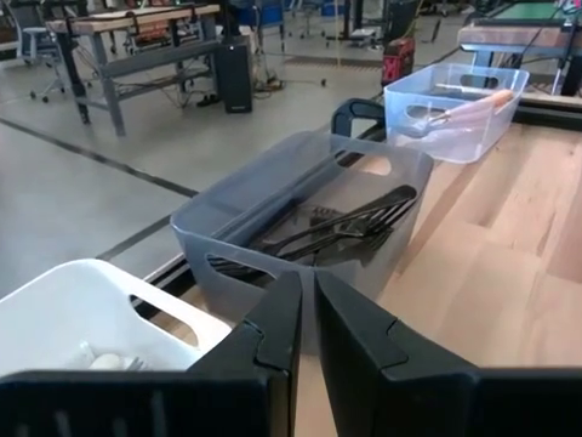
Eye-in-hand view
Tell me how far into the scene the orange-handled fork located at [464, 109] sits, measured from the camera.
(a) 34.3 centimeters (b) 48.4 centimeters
b
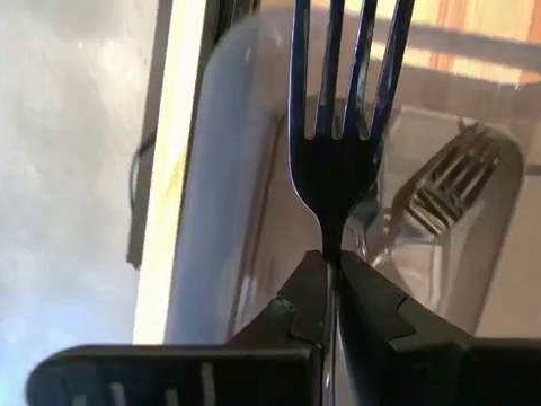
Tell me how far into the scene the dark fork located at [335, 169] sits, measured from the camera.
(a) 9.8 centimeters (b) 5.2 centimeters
a
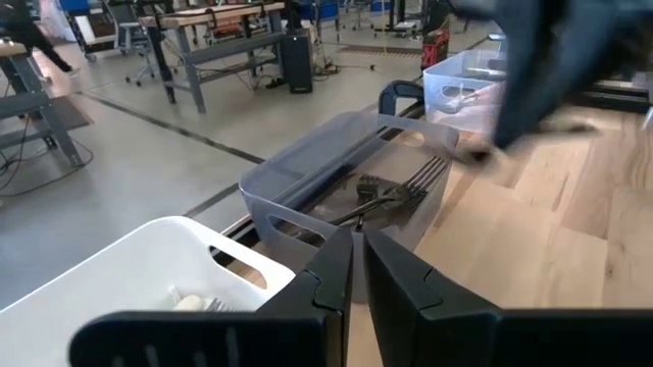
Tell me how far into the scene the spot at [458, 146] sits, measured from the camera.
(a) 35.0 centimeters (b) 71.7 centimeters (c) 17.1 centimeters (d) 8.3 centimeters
a
